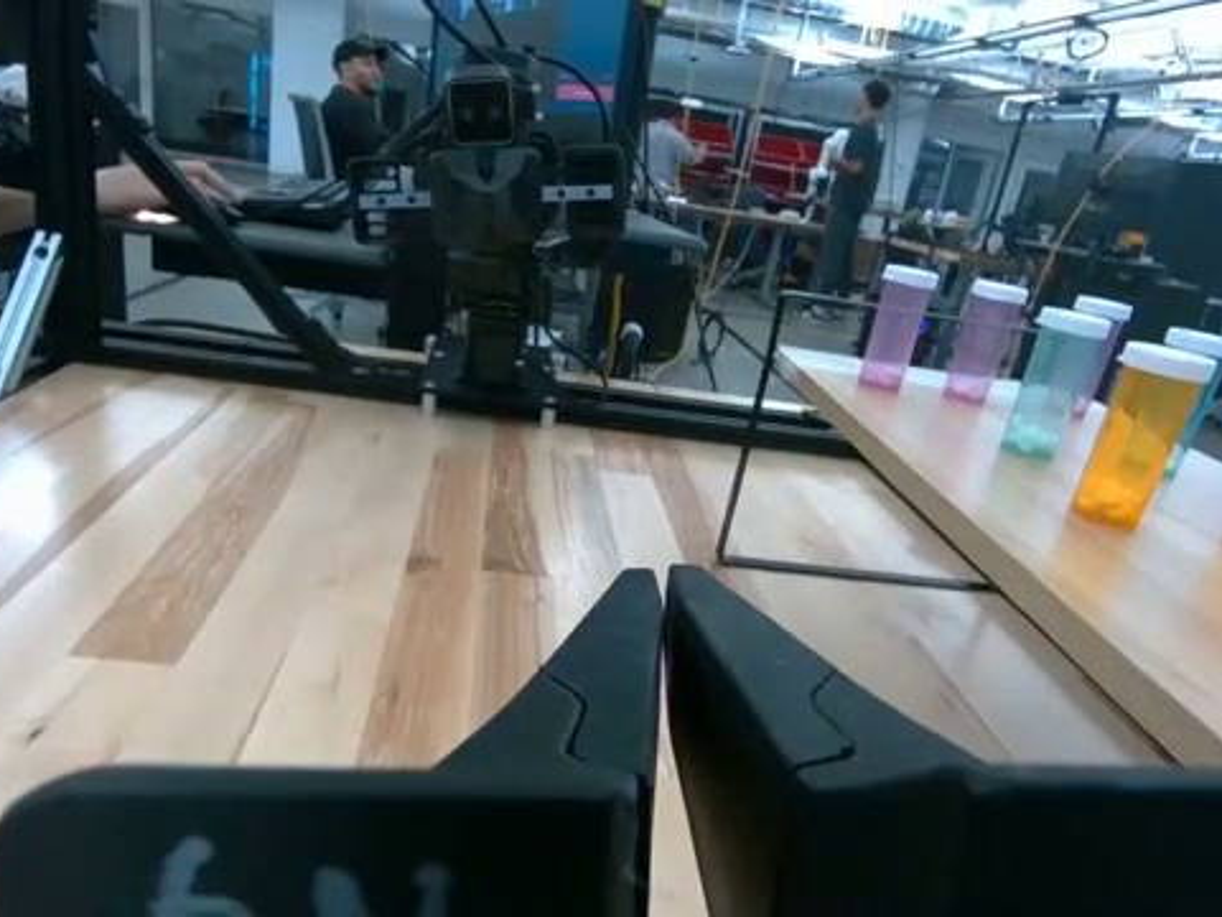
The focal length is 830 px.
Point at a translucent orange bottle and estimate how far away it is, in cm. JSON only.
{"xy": [1164, 378], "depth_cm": 27.0}
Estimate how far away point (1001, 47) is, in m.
3.760
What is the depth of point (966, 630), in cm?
51.0
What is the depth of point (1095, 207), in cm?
364.7
